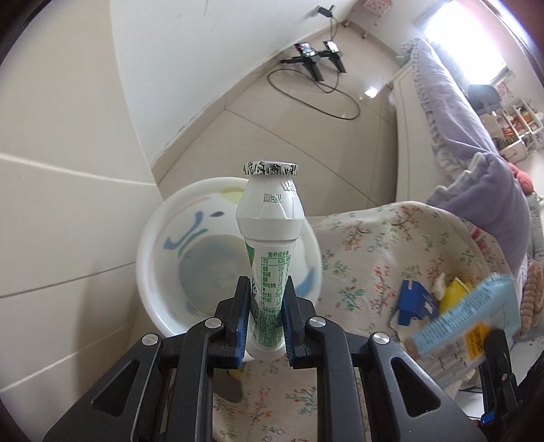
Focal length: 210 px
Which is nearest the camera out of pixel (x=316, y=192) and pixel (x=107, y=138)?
pixel (x=107, y=138)
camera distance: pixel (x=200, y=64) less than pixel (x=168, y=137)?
yep
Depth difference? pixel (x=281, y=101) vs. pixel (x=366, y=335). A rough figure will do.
485 mm
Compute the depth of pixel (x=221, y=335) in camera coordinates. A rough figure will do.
73 mm
